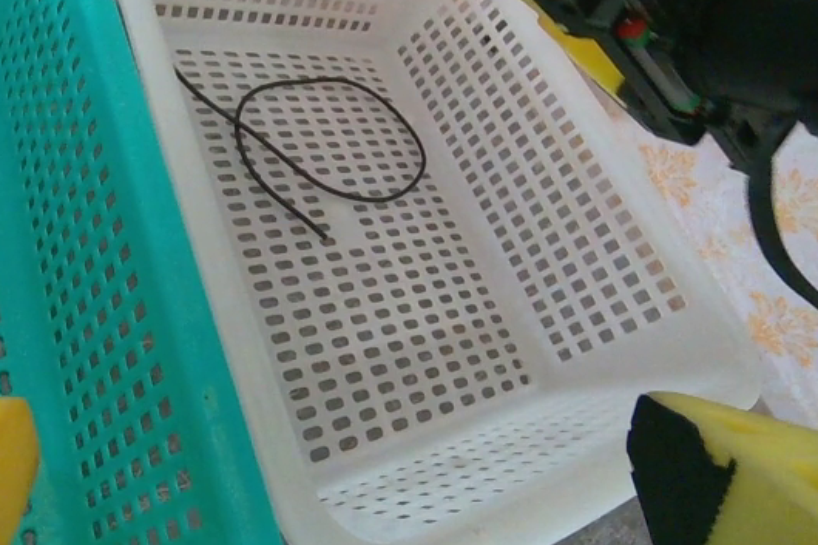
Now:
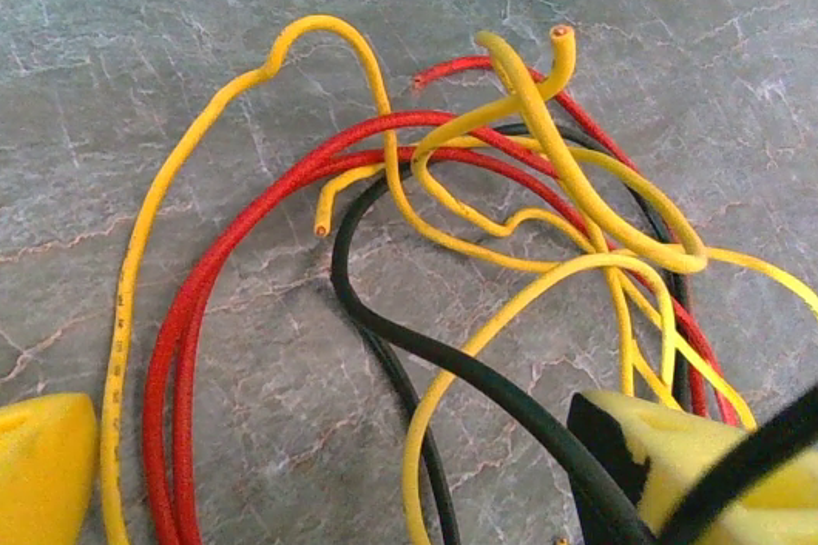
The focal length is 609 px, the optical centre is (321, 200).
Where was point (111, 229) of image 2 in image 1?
out of view
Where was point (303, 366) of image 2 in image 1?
out of view
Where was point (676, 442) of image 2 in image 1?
on the gripper
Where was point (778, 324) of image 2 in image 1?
out of view
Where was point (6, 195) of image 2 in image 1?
out of view
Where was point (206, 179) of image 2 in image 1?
out of view
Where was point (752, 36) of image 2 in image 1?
out of view
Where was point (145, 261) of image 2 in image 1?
out of view
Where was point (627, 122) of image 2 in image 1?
out of view
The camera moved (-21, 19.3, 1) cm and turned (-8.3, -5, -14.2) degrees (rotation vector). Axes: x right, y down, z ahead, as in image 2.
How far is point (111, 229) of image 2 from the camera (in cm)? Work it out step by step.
In image 1: out of view, so can't triangulate
Estimated depth ~ 11.1 cm
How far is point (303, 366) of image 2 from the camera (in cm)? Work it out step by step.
In image 1: out of view, so can't triangulate
Estimated depth ~ 11.9 cm
